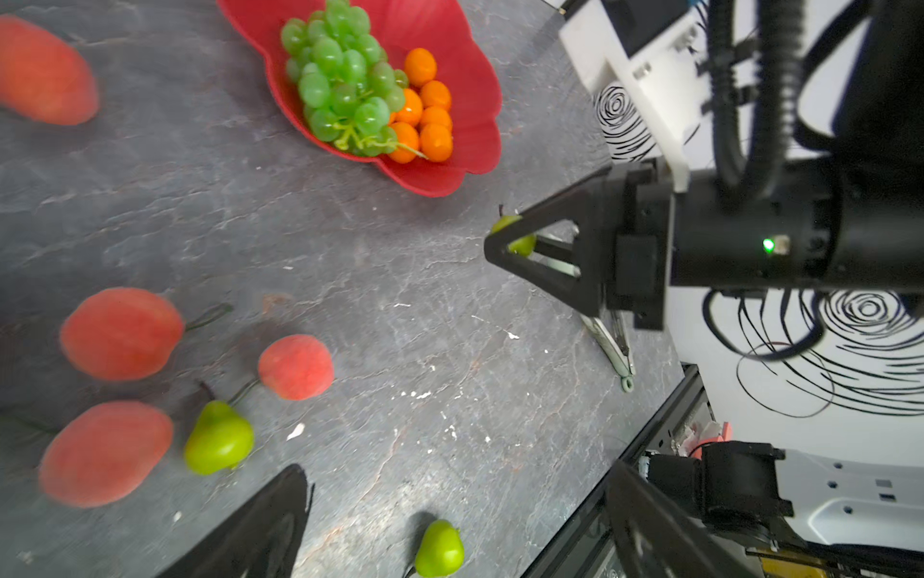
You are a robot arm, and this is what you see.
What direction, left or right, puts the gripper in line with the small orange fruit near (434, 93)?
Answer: Left.
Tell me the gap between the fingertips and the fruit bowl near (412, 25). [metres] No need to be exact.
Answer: Approximately 0.40 m.
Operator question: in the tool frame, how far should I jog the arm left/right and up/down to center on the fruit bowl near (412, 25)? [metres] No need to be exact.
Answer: 0.04 m left, 0.17 m up.
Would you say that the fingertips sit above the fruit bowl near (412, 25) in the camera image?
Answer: No.
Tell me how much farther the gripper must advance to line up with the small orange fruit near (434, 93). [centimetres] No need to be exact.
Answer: Approximately 31 cm.
